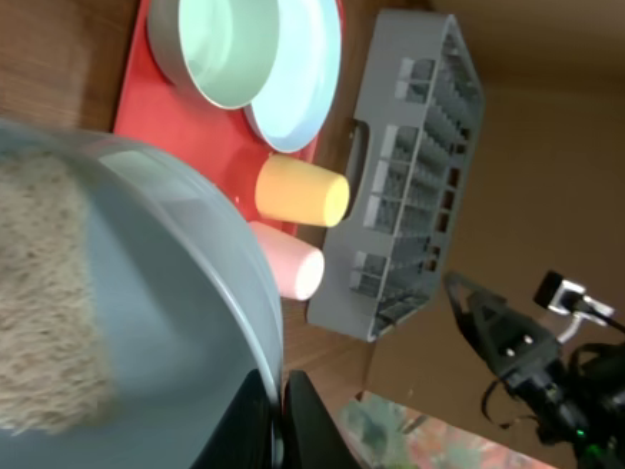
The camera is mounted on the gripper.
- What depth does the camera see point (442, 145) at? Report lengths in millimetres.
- 839 millimetres
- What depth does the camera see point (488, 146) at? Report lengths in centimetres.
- 106.0 centimetres
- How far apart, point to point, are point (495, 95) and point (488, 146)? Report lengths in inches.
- 4.5 inches
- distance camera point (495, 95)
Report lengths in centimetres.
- 105.1 centimetres
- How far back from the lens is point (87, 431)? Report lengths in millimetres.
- 132 millimetres
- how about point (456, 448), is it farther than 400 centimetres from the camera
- No
